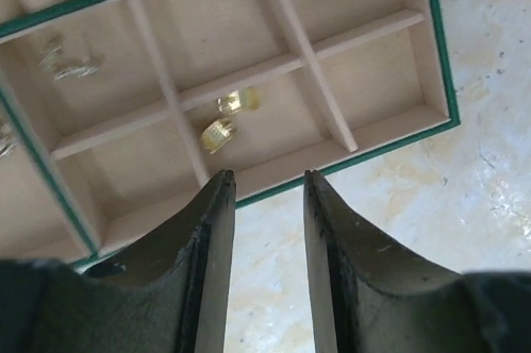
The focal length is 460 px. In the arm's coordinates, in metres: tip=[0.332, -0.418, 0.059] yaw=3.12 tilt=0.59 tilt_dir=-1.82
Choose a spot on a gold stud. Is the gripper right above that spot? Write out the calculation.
Gold stud: at (218, 133)
Where the gripper would land: (254, 144)
Offset right in the image ~ -0.014 m
Offset up in the image ~ 0.007 m
Image right, in the arm's axes = (cos(yaw), sin(yaw)) = (cos(3.12), sin(3.12)) = (-1.000, 0.022)
Image up, in the arm's axes = (-sin(yaw), cos(yaw)) = (-0.022, -1.000)
Move = offset right * image right + offset up * image up = -0.014 * (-1.000, 0.022) + 0.007 * (-0.022, -1.000) = (0.014, -0.007) m
Target = tip + move = (0.332, -0.418) + (0.014, -0.007) = (0.346, -0.425) m
Length of the move = sqrt(0.014**2 + (-0.007)**2) = 0.016 m
Lined up (within 0.02 m)? 0.016 < 0.02, so yes
